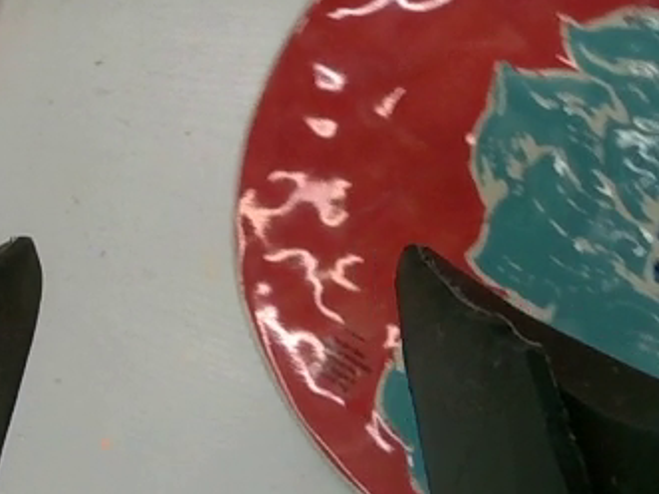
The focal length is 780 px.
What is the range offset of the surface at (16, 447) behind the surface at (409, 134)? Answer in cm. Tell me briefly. Estimated 11.1 cm.
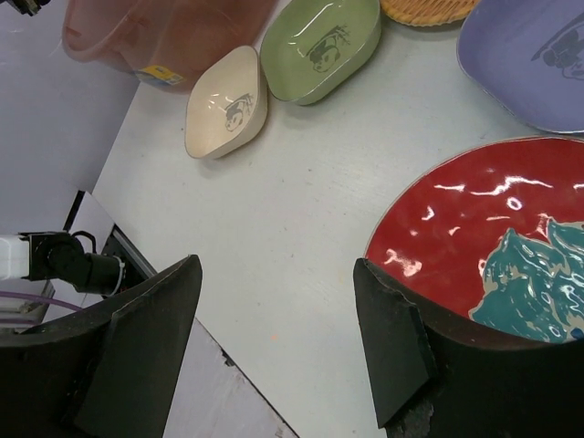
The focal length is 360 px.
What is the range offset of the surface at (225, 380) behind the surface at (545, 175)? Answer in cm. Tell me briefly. Estimated 16.1 cm.
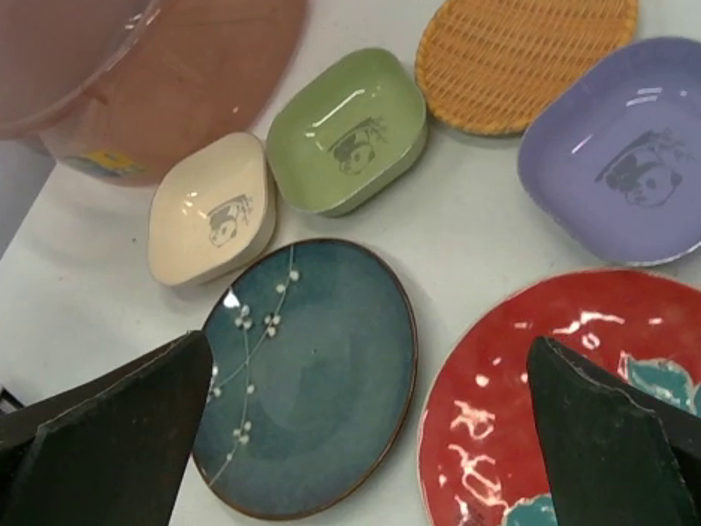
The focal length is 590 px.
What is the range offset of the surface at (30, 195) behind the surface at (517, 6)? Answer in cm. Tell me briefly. Estimated 37.6 cm.
